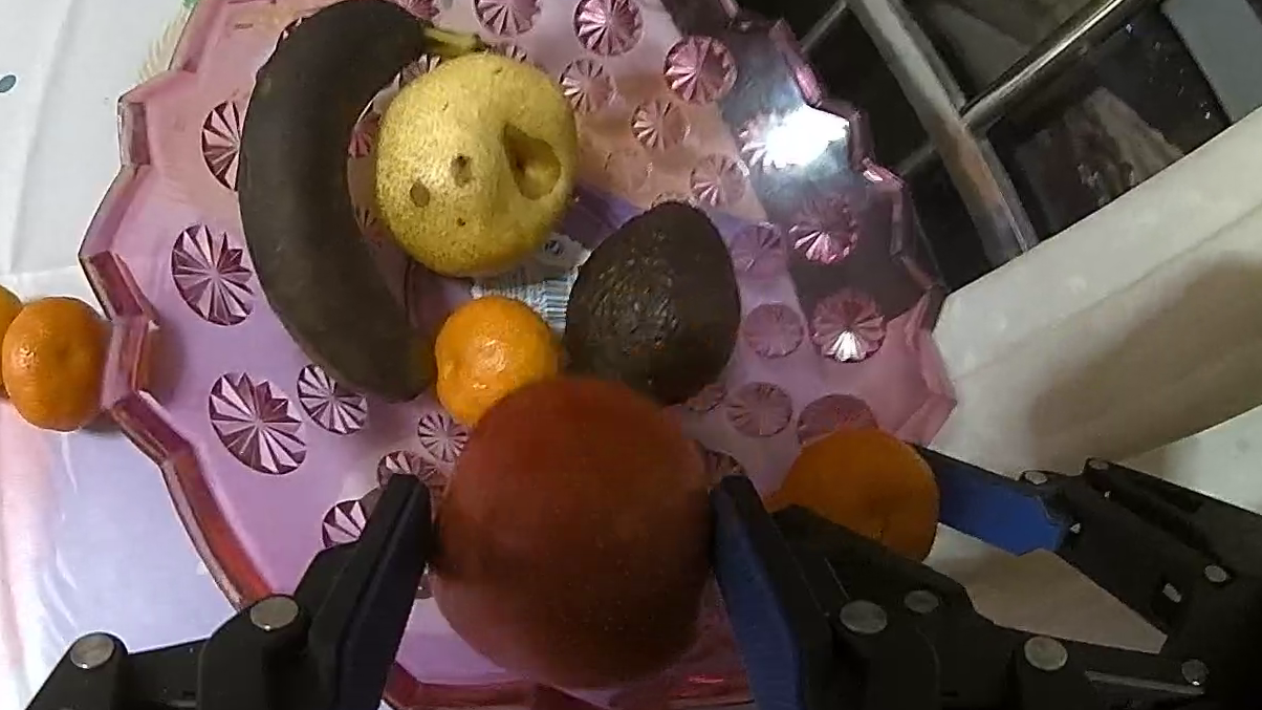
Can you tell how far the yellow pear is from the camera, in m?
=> Roughly 0.174 metres
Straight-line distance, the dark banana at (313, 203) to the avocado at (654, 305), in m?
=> Roughly 0.102 metres
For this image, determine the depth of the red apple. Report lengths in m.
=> Roughly 0.094 metres
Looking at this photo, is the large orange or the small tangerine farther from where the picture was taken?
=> The small tangerine
